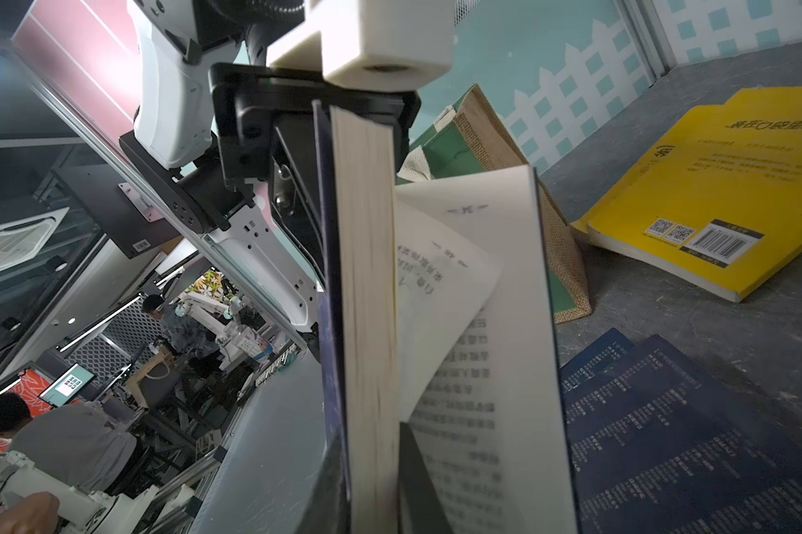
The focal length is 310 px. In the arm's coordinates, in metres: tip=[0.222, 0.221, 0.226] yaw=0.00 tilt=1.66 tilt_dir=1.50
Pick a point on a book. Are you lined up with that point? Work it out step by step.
Book: pixel (692, 481)
Spot straight below the gripper: below the picture
Offset right in the picture ≈ 0.083 m
Offset up in the picture ≈ 0.056 m
Picture right, in the arm's axes = (cos(yaw), sin(yaw)) = (cos(0.00), sin(0.00)) = (1.000, 0.000)
Picture up, in the arm's axes = (-sin(yaw), cos(yaw)) = (0.000, 1.000)
Move = offset right * picture right + offset up * picture up = 0.083 * (1.000, 0.000) + 0.056 * (0.000, 1.000) = (0.083, 0.056) m
New position = tip + move = (0.222, 0.221) + (0.083, 0.056) = (0.305, 0.277) m
Distance to move = sqrt(0.083^2 + 0.056^2) = 0.100 m
Lined up (within 0.02 m)? 0.100 >= 0.02, so no
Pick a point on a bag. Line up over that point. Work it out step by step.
Bag: pixel (465, 144)
Spot straight below the gripper: below the picture
Offset right in the picture ≈ 0.117 m
Offset up in the picture ≈ 0.247 m
Picture right, in the arm's axes = (cos(yaw), sin(yaw)) = (cos(0.00), sin(0.00)) = (1.000, 0.000)
Picture up, in the arm's axes = (-sin(yaw), cos(yaw)) = (0.000, 1.000)
Move = offset right * picture right + offset up * picture up = 0.117 * (1.000, 0.000) + 0.247 * (0.000, 1.000) = (0.117, 0.247) m
New position = tip + move = (0.222, 0.221) + (0.117, 0.247) = (0.339, 0.468) m
Distance to move = sqrt(0.117^2 + 0.247^2) = 0.273 m
Lined up before the move (within 0.02 m)? 0.273 >= 0.02, so no
